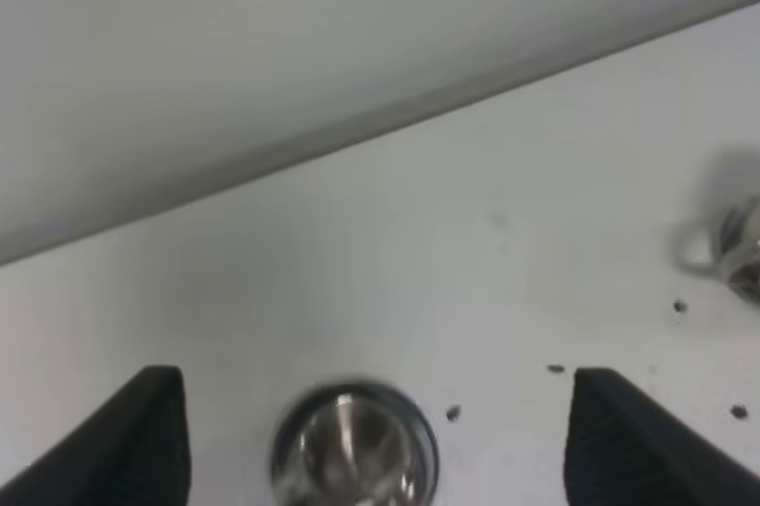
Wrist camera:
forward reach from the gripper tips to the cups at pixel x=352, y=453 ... 239 millimeters
